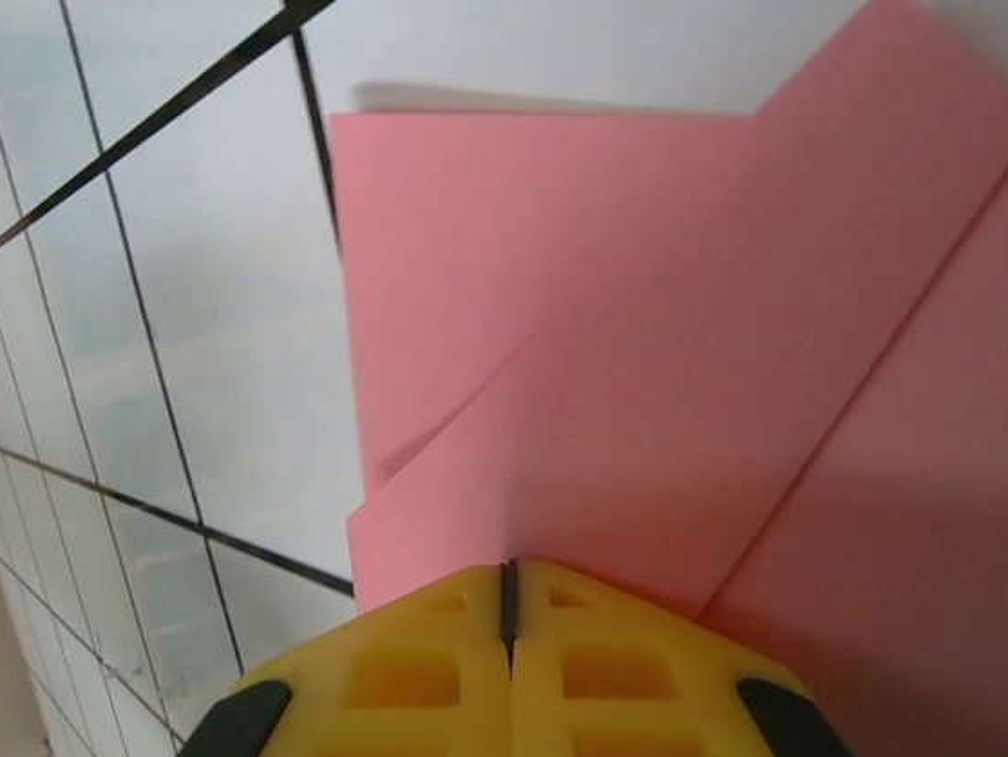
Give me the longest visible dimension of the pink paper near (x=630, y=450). roughly 2.7 inches
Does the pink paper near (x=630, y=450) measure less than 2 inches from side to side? yes
